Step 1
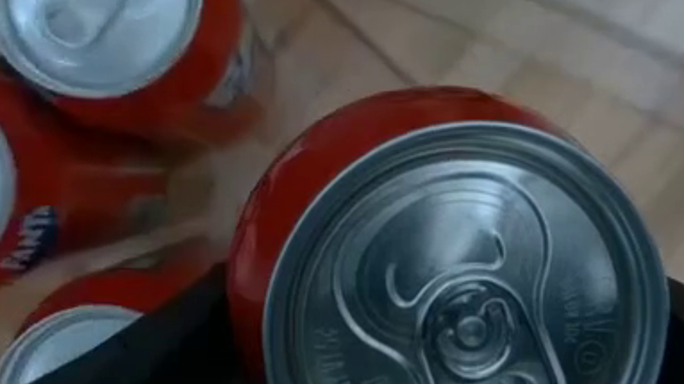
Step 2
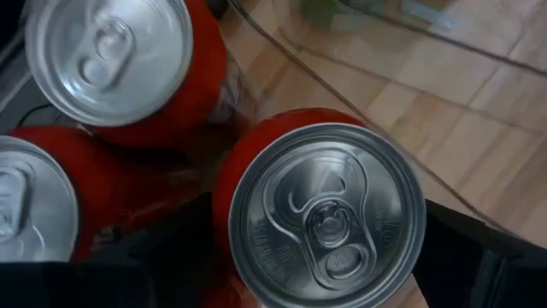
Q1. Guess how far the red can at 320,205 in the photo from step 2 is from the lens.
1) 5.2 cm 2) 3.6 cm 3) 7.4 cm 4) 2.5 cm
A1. 3)

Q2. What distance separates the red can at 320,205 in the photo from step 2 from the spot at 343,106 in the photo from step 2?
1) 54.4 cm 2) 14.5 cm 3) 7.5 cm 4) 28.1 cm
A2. 2)

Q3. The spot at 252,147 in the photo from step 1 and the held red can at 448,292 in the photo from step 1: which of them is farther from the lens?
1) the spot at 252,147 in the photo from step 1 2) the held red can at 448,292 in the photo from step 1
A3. 1)

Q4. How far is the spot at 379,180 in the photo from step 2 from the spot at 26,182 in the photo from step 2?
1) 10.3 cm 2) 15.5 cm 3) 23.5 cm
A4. 1)

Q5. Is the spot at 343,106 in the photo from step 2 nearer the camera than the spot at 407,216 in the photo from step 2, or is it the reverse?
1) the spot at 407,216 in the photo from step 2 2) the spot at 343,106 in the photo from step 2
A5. 1)

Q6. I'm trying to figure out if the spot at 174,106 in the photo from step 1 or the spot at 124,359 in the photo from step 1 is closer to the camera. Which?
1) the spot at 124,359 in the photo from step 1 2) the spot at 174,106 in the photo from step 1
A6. 1)

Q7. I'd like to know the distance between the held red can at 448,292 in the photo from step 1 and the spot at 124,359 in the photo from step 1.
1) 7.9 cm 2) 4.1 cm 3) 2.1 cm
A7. 2)

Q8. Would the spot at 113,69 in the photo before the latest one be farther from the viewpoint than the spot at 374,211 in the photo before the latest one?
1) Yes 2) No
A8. 1)

